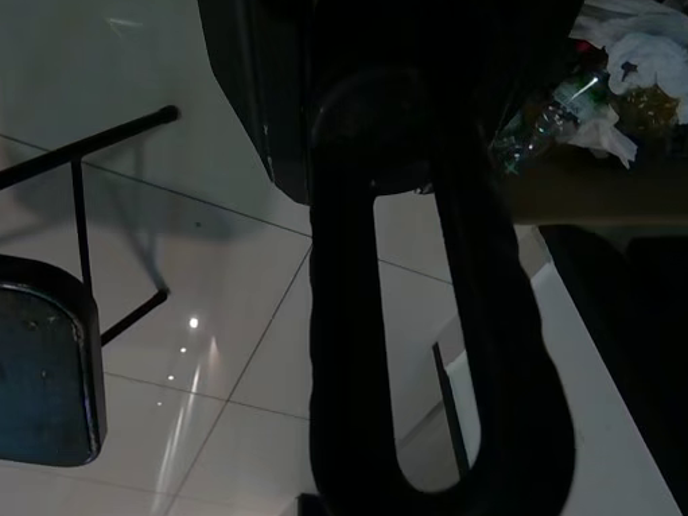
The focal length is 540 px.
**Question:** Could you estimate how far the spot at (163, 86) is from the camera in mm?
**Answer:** 765 millimetres.

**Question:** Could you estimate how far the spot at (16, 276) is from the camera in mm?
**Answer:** 491 millimetres.

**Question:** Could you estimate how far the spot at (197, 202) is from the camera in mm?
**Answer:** 884 millimetres.

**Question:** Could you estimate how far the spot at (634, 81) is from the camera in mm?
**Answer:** 658 millimetres.

